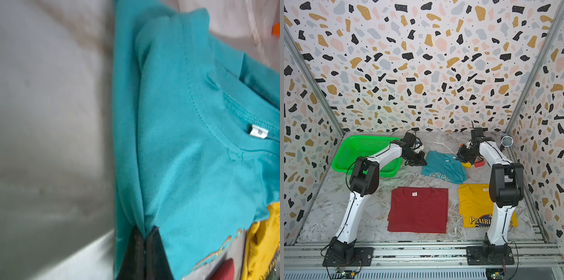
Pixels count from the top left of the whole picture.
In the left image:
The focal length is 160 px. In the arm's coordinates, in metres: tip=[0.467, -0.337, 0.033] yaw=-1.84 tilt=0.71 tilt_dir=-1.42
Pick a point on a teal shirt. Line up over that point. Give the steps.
Teal shirt: at (192, 145)
Where the gripper would land: (138, 223)
Gap right in the image ≈ 0.027 m
Gap up in the image ≈ 0.048 m
Image right, in the arm's axes = (cos(yaw), sin(yaw)) = (cos(-1.84), sin(-1.84)) = (-0.266, -0.964)
Image up, in the arm's axes = (-sin(yaw), cos(yaw)) = (0.964, -0.266)
Move = gap right * image right + gap up * image up = 0.027 * (-0.266, -0.964) + 0.048 * (0.964, -0.266) = (0.039, -0.039) m
Goal = tip + move = (0.467, -0.337) + (0.039, -0.039) = (0.506, -0.376) m
Length of the move = sqrt(0.039^2 + (-0.039)^2) = 0.055 m
Already lined up (within 0.02 m)? 0.055 >= 0.02, so no
